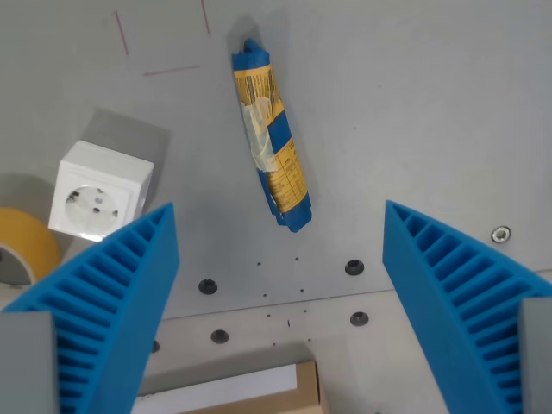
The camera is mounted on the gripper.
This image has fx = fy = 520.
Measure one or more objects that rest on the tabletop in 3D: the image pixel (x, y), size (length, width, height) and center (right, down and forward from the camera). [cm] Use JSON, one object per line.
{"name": "blue and yellow wrapper", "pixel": [279, 172], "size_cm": [14.9, 3.2, 3.6], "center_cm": [-0.3, -5.4, 41.6]}
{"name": "white power socket", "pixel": [98, 191], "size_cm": [6.6, 6.4, 4.8], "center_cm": [-14.0, -1.1, 42.8]}

